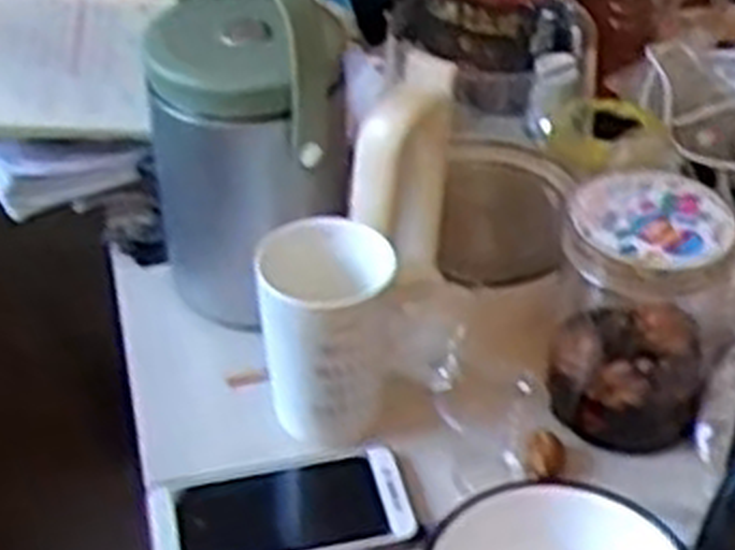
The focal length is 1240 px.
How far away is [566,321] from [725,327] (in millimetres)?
104

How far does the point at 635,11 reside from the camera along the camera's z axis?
1062 mm

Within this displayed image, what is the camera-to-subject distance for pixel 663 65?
103.5cm

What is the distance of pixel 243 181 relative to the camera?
904mm

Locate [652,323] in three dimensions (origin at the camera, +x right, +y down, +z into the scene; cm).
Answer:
(18.3, 3.1, 79.4)

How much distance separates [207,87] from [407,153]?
13.4cm

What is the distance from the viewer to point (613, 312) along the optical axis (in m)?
0.80

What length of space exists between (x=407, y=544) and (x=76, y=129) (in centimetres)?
42.9

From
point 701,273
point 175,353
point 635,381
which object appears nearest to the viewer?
point 701,273

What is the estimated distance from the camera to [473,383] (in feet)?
2.68

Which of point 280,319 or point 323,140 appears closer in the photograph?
point 280,319

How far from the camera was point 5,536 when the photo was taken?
1.20 meters

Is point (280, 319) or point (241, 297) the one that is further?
point (241, 297)

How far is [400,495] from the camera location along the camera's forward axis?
74.7cm

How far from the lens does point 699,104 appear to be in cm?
98.8

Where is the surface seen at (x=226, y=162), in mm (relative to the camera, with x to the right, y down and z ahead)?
(-103, -83, 906)

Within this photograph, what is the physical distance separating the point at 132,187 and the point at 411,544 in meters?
0.41

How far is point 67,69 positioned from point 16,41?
0.08 m

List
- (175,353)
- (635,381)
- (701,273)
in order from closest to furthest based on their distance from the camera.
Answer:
(701,273)
(635,381)
(175,353)

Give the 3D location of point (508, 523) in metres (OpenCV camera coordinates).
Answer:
(0.076, 0.133, 0.668)

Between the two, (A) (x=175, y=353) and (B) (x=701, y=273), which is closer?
(B) (x=701, y=273)

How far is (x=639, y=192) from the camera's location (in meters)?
0.74

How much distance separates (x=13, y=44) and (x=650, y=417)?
1.926ft
